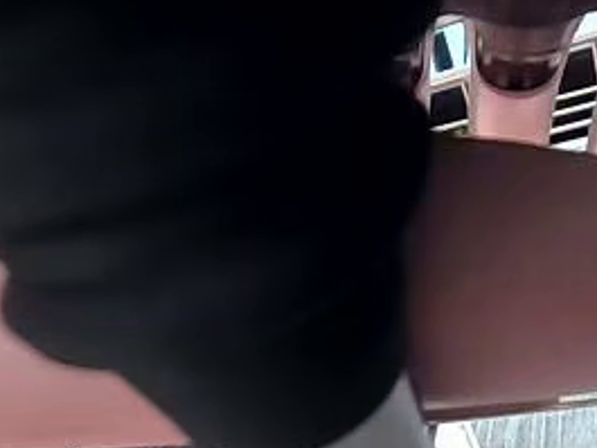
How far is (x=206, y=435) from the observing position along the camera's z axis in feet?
0.234

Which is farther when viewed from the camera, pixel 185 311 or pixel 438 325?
pixel 438 325

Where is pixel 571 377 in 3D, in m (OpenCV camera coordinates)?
(0.040, 0.022, 0.095)

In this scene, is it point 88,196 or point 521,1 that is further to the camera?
point 521,1

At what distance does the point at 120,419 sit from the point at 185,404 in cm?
3.1

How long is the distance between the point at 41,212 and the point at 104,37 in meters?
0.015

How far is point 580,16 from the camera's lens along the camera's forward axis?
100mm

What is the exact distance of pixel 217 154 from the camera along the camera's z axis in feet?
0.170

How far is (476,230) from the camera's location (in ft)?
0.285

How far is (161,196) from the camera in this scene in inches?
2.08

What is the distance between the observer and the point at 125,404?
9.2cm

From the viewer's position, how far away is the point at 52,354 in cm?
7.3

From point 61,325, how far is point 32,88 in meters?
0.024

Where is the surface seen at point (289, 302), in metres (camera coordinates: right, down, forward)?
(-0.001, 0.007, 0.059)

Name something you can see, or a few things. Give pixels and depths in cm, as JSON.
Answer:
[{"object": "pink bowl", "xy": [571, 287], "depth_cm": 8.7}]

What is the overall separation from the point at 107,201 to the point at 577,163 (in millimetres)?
64

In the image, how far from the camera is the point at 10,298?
68 mm
